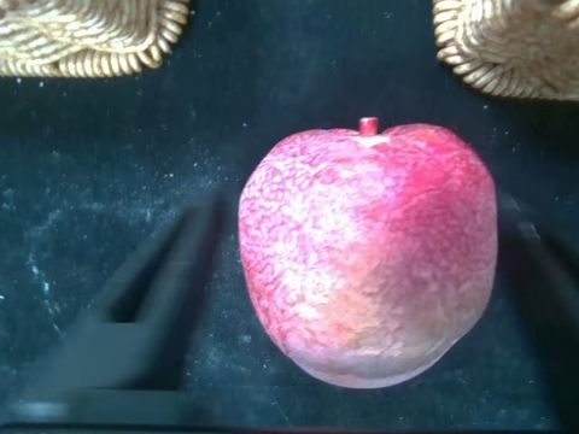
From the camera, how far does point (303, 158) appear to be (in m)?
0.091

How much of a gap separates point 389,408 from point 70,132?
0.509 feet

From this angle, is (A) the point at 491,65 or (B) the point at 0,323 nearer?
(A) the point at 491,65

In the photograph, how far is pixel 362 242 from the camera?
0.078 m

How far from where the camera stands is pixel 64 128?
5.61 inches

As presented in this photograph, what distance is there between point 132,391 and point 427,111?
0.367 ft

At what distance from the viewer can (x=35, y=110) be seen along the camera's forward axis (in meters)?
0.142

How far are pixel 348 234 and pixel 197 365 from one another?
0.106 m

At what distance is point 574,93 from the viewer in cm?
11.0

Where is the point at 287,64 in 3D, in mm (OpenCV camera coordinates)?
(0, -49, 128)

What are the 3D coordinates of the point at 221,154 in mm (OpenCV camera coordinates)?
(-23, -21, 137)

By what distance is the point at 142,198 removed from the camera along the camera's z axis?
144 mm

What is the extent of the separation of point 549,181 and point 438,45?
2.32 inches

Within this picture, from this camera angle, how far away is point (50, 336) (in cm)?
16.2

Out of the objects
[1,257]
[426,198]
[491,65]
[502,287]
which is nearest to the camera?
[426,198]

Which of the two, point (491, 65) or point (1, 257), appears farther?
point (1, 257)

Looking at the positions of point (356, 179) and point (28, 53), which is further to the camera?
point (28, 53)

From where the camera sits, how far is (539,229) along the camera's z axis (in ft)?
0.327

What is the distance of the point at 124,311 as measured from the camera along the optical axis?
0.093 m

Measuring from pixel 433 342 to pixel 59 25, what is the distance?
0.114 m

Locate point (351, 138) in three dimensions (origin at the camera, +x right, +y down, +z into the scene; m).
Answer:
(0.015, -0.019, 0.092)

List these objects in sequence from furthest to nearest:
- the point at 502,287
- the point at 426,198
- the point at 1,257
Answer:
the point at 1,257 → the point at 502,287 → the point at 426,198
